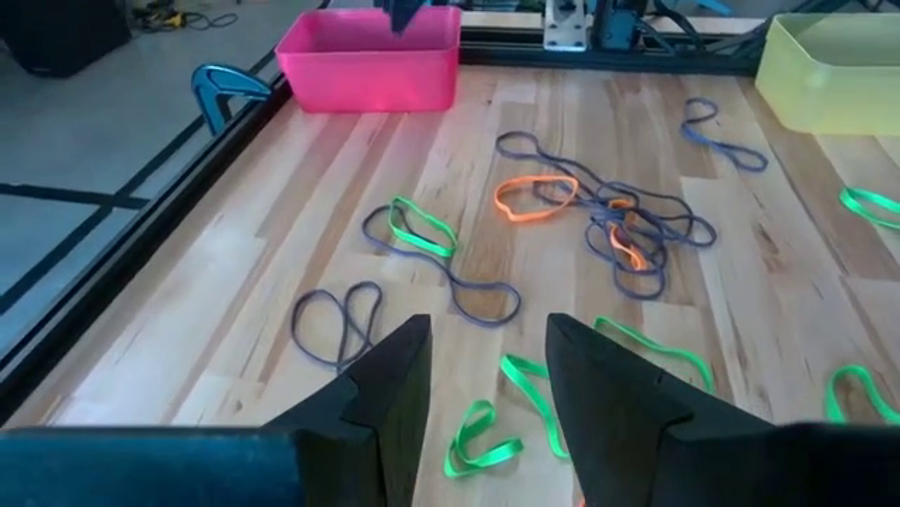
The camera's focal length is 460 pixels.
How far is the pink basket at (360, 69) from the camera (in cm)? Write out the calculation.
Actual size ≈ 17.5 cm
Edges: (279, 62), (457, 58)
Size in the image = sqrt((457 - 279)^2 + (62 - 58)^2) = 178 px
Distance = focal length * actual size / size in the image = 460 * 17.5 / 178 = 45.2 cm
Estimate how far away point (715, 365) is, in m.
0.265
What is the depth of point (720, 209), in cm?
35.9
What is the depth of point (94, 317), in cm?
30.5
